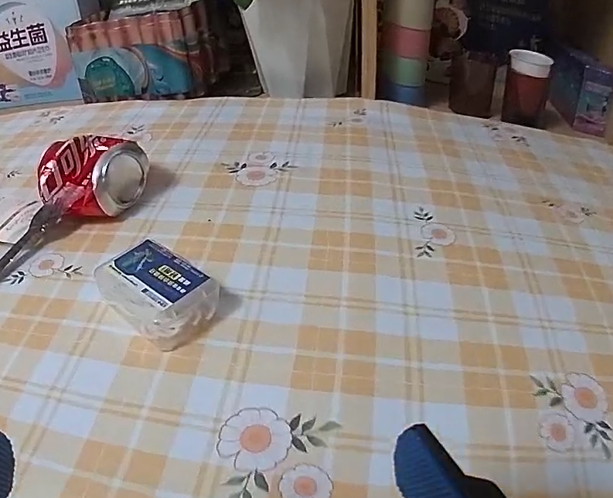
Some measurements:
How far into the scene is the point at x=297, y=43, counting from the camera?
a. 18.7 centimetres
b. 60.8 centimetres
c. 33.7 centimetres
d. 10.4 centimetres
b
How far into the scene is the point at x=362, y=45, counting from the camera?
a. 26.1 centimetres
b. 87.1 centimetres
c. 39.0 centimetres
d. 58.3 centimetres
d
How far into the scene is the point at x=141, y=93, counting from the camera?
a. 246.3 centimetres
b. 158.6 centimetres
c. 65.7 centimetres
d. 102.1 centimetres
c
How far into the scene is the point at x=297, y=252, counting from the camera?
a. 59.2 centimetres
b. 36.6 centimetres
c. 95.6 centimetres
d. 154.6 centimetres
b
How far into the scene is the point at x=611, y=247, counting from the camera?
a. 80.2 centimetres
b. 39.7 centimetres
b
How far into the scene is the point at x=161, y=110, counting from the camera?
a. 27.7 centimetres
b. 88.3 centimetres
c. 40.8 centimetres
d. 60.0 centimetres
d
